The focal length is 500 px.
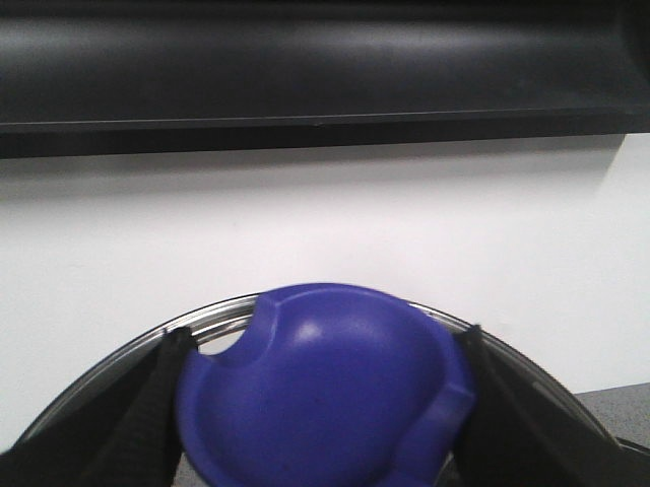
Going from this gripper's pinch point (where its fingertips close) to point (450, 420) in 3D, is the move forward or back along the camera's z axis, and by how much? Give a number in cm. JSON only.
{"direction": "back", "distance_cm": 2.0}

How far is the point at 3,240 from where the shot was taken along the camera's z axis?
388mm

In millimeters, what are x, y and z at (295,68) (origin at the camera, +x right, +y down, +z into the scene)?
(-22, -109, 354)

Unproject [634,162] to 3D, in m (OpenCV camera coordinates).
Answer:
(0.295, -0.058, 0.483)

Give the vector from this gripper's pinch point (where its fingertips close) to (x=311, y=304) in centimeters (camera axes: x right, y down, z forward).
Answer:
(-0.3, -1.3, 0.3)

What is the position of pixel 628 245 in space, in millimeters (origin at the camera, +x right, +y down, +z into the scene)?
(304, 22, 509)

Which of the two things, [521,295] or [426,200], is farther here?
[521,295]

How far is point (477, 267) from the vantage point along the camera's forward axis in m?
0.484

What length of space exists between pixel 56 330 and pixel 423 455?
16.10 inches

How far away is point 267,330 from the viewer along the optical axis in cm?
11.4

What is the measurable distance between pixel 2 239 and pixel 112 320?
0.340ft

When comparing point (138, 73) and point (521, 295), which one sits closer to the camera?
point (138, 73)

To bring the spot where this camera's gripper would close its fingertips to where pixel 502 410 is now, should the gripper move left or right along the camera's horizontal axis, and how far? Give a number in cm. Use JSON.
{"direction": "right", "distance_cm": 3.0}

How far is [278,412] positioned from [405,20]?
0.344 meters

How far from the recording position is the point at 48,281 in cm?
40.4

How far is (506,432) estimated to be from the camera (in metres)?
0.082

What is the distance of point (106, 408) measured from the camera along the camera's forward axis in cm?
7.6

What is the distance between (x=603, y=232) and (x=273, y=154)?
0.336m

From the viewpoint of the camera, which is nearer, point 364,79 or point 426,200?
point 364,79

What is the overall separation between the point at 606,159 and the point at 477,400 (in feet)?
1.511

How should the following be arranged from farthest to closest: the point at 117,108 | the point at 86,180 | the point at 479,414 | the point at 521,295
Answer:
1. the point at 521,295
2. the point at 86,180
3. the point at 117,108
4. the point at 479,414

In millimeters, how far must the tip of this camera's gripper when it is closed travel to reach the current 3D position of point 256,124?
242

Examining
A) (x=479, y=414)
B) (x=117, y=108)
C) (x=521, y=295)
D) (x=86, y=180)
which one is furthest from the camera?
(x=521, y=295)

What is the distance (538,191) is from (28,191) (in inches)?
17.07

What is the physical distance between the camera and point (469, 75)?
1.253ft

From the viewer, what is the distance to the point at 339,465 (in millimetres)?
97

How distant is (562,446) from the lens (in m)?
0.071
